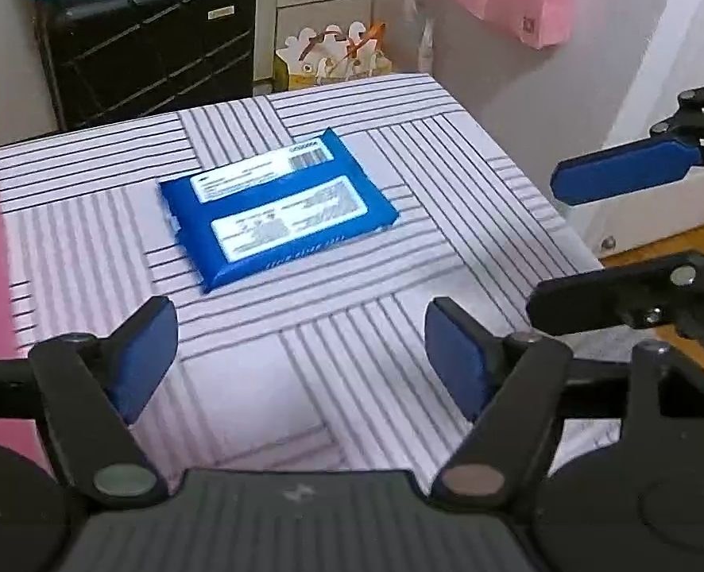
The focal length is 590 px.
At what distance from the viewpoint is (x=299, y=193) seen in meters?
0.358

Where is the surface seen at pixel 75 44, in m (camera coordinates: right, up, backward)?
(-0.407, 0.345, -0.749)

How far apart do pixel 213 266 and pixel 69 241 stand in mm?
93

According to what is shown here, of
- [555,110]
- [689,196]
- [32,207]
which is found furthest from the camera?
[689,196]

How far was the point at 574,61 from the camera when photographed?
3.017 feet

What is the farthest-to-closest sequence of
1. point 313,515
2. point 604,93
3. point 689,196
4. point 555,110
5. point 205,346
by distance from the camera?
point 689,196 → point 555,110 → point 604,93 → point 205,346 → point 313,515

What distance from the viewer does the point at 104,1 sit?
737mm

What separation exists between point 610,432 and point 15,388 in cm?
30.8

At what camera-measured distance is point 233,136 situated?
407mm

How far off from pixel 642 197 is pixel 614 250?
17.8 centimetres

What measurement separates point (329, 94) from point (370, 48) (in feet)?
2.828

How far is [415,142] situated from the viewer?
0.432 metres

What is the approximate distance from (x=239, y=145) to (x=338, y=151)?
74 mm

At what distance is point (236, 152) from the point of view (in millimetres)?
399

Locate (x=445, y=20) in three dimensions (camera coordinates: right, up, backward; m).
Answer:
(0.212, 0.565, -1.181)

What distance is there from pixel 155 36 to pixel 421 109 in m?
0.551

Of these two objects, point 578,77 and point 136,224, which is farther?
point 578,77

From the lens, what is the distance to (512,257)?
37.9 centimetres

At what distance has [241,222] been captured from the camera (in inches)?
13.47

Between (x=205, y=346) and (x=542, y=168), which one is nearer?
(x=205, y=346)

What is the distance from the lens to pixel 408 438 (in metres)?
0.294

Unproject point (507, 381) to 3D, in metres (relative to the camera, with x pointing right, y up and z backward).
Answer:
(0.025, -0.016, -0.094)

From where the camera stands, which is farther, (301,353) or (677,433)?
(301,353)
